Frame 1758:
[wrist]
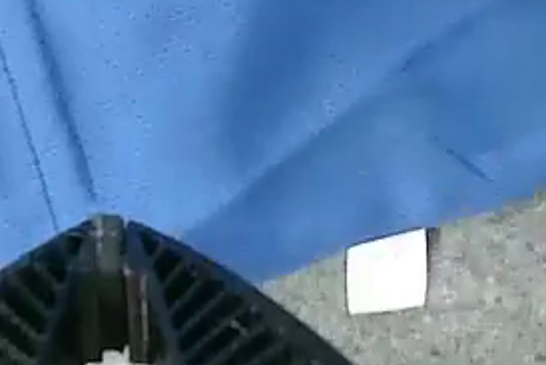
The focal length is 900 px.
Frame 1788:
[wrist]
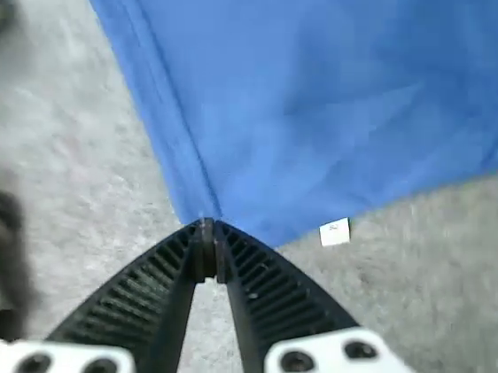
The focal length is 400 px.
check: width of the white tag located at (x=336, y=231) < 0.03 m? yes
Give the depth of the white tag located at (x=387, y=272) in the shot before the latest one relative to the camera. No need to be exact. It's 0.16 m away.
